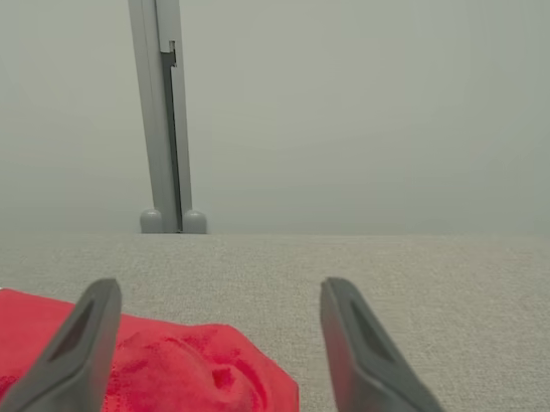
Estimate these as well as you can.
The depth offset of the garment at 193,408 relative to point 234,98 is -564 mm.
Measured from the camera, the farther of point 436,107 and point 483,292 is point 436,107.
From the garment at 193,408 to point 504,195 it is 742 mm.
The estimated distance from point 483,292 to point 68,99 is 620 mm.
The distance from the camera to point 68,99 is 735 mm.
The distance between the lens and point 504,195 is 811 mm.
